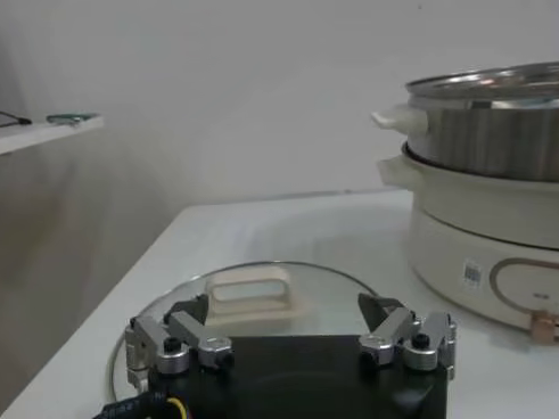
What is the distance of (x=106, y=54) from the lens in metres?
0.713

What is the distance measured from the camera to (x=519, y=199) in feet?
1.011

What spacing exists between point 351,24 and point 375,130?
193 mm

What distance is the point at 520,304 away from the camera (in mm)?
330

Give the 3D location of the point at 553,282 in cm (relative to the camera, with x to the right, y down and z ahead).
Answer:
(22.4, 6.0, 31.1)

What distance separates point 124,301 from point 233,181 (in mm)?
377

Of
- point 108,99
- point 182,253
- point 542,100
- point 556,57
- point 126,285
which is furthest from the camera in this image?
point 108,99

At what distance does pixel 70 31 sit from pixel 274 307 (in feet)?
2.247

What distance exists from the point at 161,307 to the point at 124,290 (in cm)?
8.2

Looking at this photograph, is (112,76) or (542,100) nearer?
(542,100)

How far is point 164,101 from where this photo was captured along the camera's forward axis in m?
0.736

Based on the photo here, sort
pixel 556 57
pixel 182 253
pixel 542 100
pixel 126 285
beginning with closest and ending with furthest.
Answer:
pixel 542 100 < pixel 126 285 < pixel 182 253 < pixel 556 57

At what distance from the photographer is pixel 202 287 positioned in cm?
47.4

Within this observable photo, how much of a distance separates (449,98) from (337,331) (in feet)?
0.791

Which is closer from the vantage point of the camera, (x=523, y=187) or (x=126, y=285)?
(x=523, y=187)

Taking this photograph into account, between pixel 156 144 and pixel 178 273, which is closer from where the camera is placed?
pixel 178 273

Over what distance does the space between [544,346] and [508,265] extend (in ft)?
0.255

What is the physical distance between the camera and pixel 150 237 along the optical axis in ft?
2.757

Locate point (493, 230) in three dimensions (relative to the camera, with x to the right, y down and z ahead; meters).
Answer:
(0.187, 0.019, 0.333)

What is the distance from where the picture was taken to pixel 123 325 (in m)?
0.413

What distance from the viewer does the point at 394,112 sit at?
0.400 m

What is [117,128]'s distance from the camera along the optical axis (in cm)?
76.1

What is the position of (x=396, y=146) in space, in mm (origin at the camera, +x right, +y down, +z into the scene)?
(225, -122, 732)
